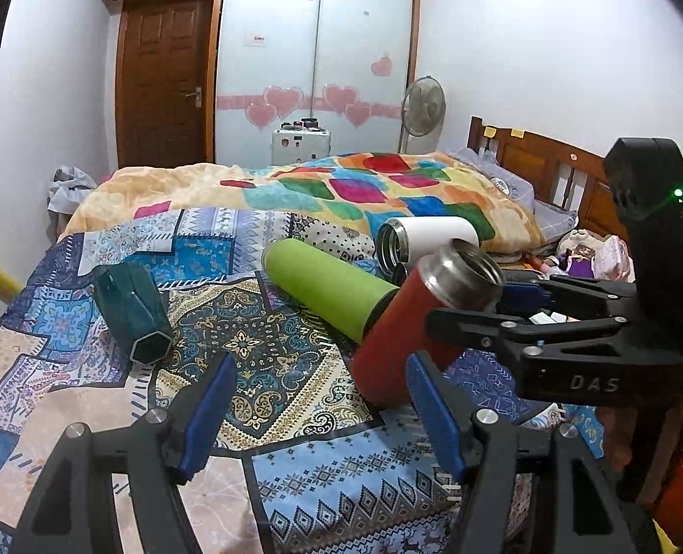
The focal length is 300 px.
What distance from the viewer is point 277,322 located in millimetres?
311

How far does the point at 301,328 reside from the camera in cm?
29.8

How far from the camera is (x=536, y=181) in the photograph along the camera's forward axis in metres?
1.242

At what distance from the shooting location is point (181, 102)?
201.5 centimetres

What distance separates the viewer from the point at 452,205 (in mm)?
915

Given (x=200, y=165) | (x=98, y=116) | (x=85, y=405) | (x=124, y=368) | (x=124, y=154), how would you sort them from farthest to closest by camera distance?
(x=124, y=154) > (x=98, y=116) > (x=200, y=165) > (x=124, y=368) > (x=85, y=405)

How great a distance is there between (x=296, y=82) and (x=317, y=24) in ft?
1.649

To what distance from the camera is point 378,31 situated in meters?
1.744

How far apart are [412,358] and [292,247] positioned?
25.5 centimetres

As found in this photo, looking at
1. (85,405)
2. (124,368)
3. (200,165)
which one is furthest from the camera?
(200,165)

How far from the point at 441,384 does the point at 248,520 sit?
14.3 cm

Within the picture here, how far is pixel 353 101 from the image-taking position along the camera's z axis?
2002 millimetres

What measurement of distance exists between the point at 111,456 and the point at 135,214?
0.668 metres

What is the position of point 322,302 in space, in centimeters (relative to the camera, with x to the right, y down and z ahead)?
(-1.9, 2.4, 29.2)

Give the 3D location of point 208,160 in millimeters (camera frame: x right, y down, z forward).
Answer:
(-910, -812, 1838)

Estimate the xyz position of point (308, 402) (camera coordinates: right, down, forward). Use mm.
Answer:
(-25, 100, 227)

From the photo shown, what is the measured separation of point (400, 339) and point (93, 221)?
717 mm

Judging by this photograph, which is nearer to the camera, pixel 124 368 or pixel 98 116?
pixel 124 368

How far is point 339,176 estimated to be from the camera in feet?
3.011

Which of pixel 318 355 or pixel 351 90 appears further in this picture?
pixel 351 90

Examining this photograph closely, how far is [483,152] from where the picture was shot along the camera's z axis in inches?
61.24

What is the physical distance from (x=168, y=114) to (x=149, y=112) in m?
0.183

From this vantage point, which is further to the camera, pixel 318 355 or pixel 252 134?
pixel 252 134
